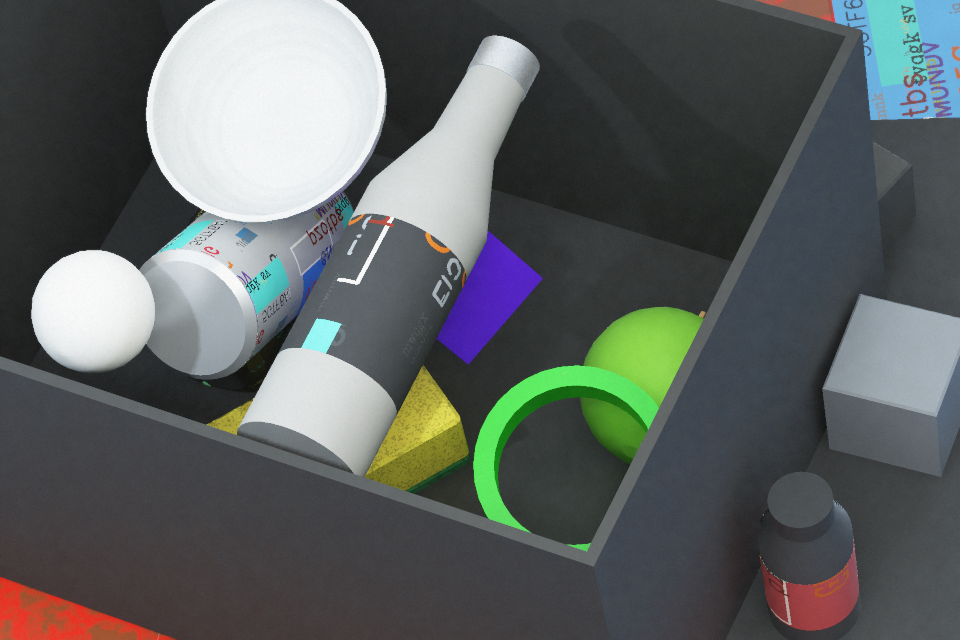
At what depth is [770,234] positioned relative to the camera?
1.775m

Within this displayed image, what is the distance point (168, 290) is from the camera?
6.096 feet

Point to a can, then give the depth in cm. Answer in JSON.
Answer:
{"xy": [235, 286], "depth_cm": 184.5}

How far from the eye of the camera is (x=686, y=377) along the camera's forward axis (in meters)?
1.724

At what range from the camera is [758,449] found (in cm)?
185.8

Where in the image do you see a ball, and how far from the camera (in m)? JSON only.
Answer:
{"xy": [93, 311], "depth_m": 1.817}

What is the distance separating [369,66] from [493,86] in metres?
0.069

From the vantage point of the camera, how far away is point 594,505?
1.949 m

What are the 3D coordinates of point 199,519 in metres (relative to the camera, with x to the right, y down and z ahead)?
(-0.127, 0.090, 1.815)

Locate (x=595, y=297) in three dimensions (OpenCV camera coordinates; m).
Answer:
(0.058, -0.011, 2.018)

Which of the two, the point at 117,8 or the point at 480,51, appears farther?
the point at 117,8

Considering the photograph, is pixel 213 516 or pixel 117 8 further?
pixel 117 8

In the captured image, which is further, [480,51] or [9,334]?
[9,334]

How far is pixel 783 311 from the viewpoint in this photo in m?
1.830

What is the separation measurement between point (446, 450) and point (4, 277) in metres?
0.238

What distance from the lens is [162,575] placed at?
188.6cm

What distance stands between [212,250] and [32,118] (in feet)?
0.536

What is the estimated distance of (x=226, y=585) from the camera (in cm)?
186.3

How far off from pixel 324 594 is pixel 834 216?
0.968ft
